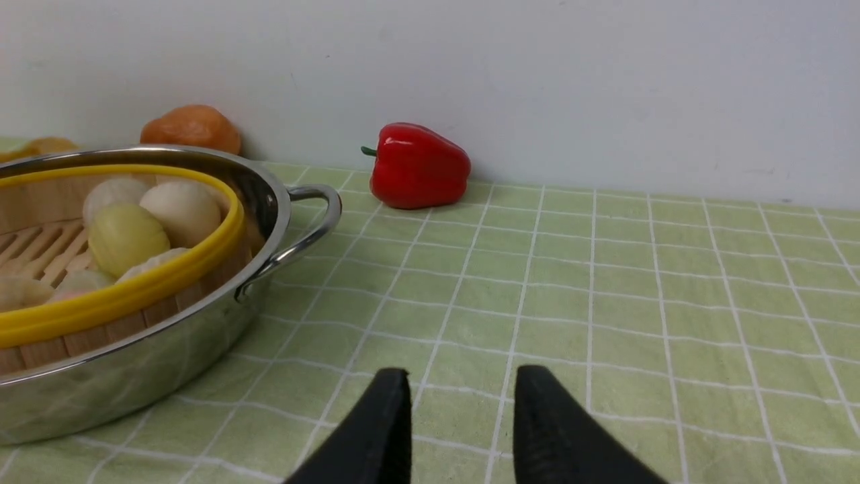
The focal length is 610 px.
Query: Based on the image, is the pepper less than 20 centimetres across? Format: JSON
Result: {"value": true}
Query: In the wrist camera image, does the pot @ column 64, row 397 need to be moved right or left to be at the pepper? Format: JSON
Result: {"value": "right"}
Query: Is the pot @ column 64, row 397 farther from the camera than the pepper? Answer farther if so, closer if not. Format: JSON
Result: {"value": "closer"}
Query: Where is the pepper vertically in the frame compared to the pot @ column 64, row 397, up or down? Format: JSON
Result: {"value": "up"}
